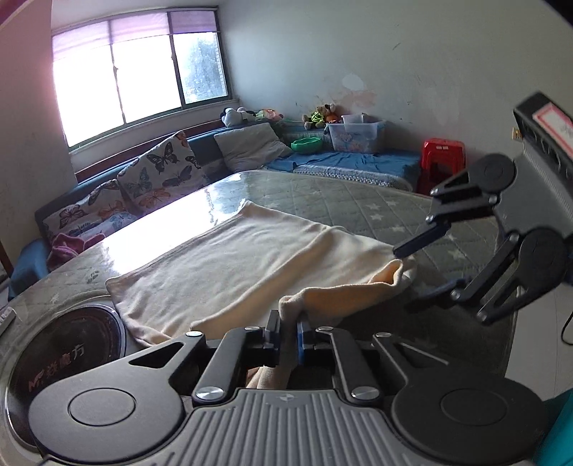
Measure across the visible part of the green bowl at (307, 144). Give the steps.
Actual span ≈ 26.3 cm
Edge pixels: (291, 147), (322, 144)
Span in the image = √((322 − 291)² + (147 − 144)²) = 31 px
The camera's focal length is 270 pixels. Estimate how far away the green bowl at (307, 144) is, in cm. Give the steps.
Distance = focal length × actual span ÷ span in the image = 270 × 26.3 ÷ 31 = 229.1 cm
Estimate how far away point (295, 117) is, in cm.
252.0
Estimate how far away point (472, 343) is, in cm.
17.9
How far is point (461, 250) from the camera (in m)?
0.289
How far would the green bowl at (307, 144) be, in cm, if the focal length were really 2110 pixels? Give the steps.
Distance = focal length × actual span ÷ span in the image = 2110 × 26.3 ÷ 31 = 1790.1 cm
